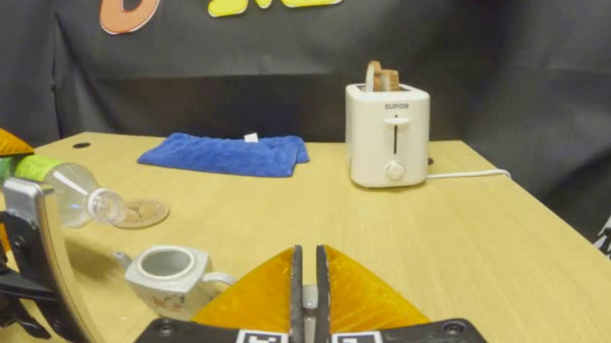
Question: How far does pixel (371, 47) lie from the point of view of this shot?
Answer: 59.8 cm

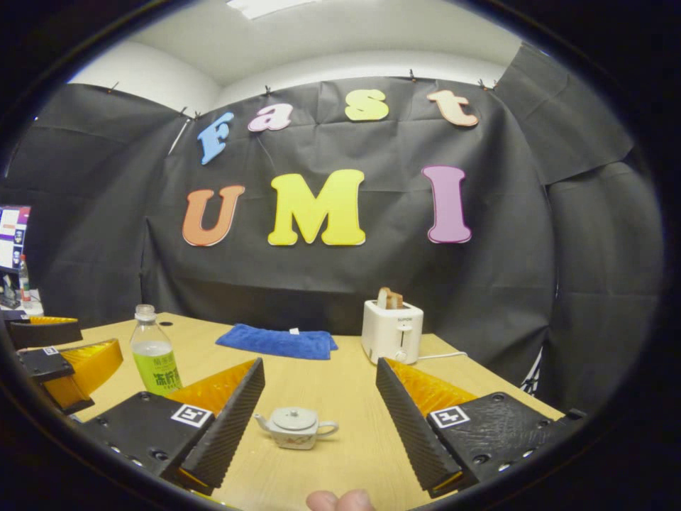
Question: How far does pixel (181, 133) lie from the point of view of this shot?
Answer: 98.6 cm

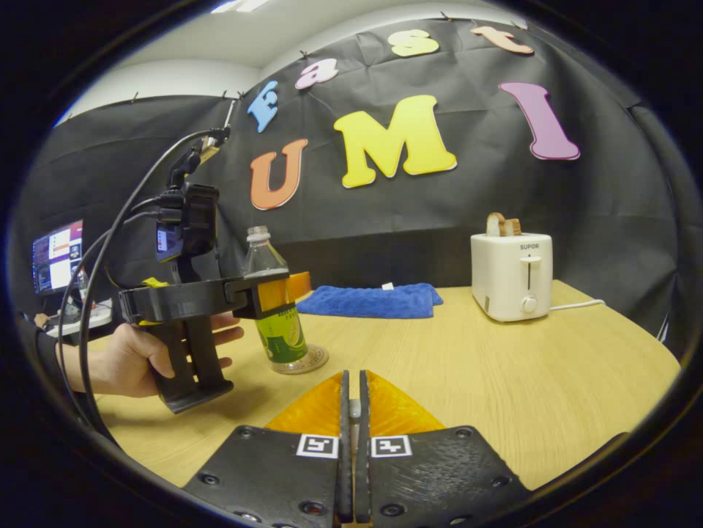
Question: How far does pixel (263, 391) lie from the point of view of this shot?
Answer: 22.9 cm

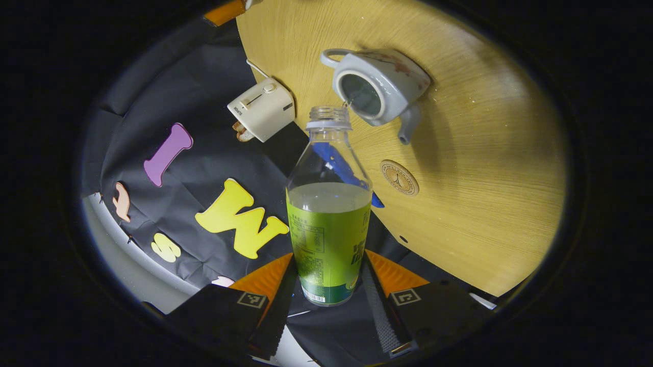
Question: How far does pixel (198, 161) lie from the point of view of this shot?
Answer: 49.0 cm

